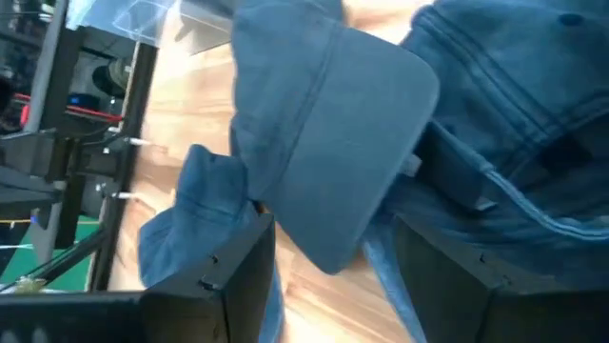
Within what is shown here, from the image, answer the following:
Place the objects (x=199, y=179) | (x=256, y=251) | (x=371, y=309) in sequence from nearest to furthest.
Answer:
(x=256, y=251) → (x=371, y=309) → (x=199, y=179)

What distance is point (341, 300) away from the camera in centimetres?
20.9

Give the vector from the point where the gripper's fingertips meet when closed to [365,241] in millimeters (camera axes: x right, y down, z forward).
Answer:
(17, 16, 47)

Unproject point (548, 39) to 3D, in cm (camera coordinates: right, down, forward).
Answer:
(10.1, -5.6, 12.9)

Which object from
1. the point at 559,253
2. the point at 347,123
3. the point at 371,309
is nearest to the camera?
the point at 559,253

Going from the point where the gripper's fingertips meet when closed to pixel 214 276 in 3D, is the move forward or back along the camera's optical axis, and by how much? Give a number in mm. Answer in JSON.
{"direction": "back", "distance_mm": 48}

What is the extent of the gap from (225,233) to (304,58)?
16.0 centimetres

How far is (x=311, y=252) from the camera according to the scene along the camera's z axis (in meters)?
0.19

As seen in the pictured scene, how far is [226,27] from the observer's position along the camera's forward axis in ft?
1.19

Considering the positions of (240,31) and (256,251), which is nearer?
(256,251)

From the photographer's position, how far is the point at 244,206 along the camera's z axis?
0.28 m

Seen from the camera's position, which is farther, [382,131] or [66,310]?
[382,131]

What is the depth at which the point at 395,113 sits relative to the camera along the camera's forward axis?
0.15m

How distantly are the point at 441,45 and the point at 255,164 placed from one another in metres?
0.13

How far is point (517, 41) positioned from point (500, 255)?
0.315 feet

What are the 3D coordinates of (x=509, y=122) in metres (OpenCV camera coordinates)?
(0.090, -0.023, 0.138)

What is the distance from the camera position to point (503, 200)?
13.0 cm

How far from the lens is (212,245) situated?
0.847 ft

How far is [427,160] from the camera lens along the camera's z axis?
0.15 m

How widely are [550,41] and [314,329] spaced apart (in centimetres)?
21.7

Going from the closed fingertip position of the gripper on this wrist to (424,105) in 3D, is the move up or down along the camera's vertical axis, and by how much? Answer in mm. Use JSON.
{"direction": "up", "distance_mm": 50}

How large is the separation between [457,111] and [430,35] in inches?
1.89

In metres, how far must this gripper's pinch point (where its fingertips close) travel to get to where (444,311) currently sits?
0.04

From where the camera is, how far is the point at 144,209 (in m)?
0.54

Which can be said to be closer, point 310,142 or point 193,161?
point 310,142

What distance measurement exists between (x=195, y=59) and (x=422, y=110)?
1.391ft

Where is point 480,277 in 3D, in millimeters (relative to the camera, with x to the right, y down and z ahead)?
(35, 22, 63)
